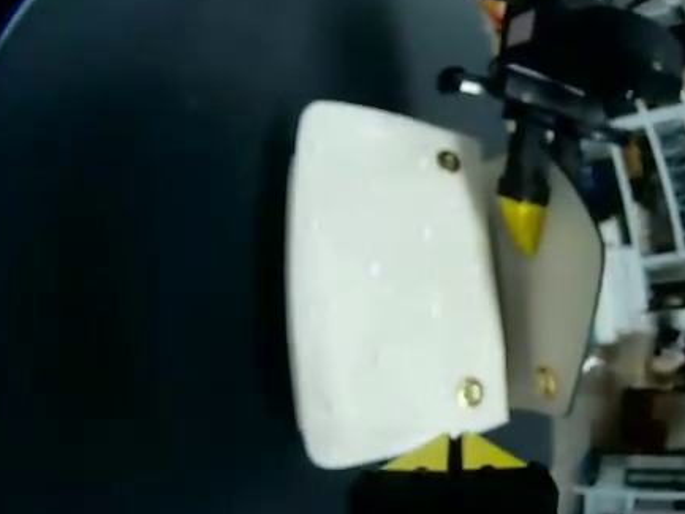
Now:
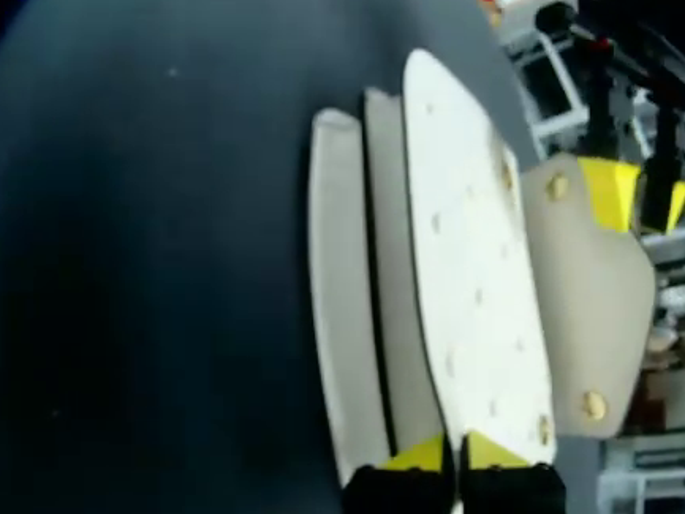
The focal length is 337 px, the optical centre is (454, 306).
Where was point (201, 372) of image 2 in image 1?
[190, 288]
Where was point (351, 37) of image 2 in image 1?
[330, 65]
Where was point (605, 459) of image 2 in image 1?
[596, 473]
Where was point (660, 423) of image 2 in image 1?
[660, 444]
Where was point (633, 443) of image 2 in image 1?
[627, 461]
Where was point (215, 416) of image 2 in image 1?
[193, 315]
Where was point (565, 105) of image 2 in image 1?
hidden
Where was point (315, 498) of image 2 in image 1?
[245, 386]
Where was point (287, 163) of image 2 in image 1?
[263, 166]
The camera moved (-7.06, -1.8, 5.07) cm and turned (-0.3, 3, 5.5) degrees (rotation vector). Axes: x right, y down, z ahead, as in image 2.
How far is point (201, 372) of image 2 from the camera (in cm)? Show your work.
In image 1: (190, 288)
Lens distortion: too large to triangulate
Depth ~ 8.6 cm
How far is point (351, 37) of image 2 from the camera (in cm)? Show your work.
In image 1: (330, 65)
Lens distortion: too large to triangulate
Depth ~ 16.6 cm
